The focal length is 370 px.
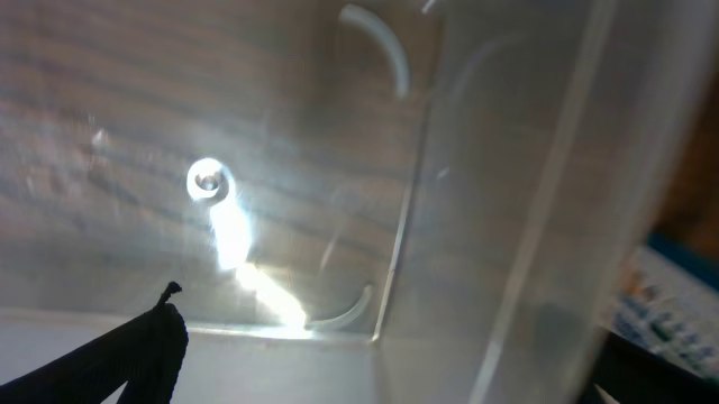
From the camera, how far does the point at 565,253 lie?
17.4 cm

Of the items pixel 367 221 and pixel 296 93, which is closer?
pixel 296 93

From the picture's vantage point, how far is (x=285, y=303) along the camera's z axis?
181 mm

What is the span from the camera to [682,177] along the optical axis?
6.34 inches

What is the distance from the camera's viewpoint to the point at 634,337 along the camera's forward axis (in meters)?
0.156

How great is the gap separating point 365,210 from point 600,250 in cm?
11.6

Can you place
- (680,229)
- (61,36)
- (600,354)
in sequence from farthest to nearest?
(680,229) > (61,36) > (600,354)

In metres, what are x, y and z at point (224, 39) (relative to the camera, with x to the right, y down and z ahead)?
(-0.050, -0.060, 0.136)

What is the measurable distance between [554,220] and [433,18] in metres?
0.105

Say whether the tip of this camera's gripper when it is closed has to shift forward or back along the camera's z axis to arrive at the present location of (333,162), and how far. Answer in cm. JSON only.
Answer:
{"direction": "forward", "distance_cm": 6.0}

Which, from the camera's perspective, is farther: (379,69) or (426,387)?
(426,387)

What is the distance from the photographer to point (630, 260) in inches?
6.81

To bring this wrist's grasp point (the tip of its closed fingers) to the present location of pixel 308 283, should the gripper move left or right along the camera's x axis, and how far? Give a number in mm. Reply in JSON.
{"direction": "left", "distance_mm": 23}

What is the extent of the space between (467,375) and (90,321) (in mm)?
201

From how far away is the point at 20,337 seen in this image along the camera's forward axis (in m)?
0.185

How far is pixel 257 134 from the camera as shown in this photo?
15.0 centimetres

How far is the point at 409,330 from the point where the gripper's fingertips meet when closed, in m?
0.104

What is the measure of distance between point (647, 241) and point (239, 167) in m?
0.189

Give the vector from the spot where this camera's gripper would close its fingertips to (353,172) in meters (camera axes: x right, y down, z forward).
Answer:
(-0.001, -0.047, 0.062)

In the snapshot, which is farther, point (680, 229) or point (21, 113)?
point (680, 229)

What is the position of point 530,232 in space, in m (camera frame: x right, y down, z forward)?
(0.082, 0.015, 0.169)

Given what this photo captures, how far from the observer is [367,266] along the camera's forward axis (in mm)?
174

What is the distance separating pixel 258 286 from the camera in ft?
0.580

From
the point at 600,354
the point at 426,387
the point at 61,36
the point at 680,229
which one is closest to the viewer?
the point at 600,354

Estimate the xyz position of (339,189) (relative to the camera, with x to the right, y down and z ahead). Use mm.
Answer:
(-7, -5, 159)

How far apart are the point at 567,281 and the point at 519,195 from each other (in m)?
0.056

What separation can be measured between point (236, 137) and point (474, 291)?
0.133 m
